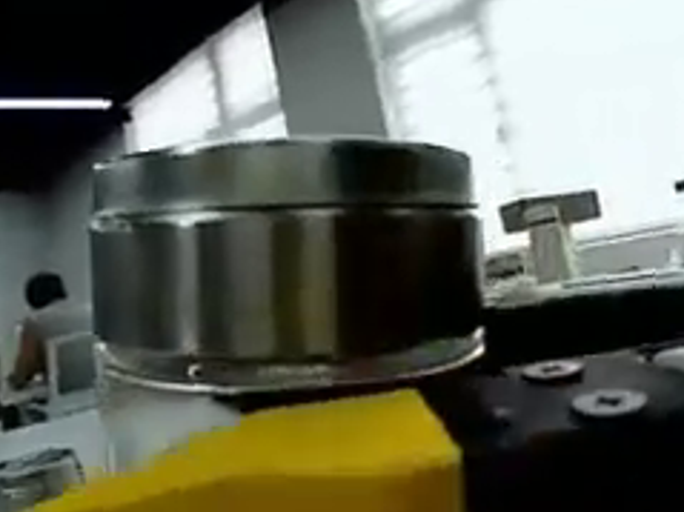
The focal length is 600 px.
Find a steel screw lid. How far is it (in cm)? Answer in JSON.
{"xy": [287, 264], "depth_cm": 6.9}
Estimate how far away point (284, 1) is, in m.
3.01
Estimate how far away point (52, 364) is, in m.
2.52
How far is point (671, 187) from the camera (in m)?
1.93
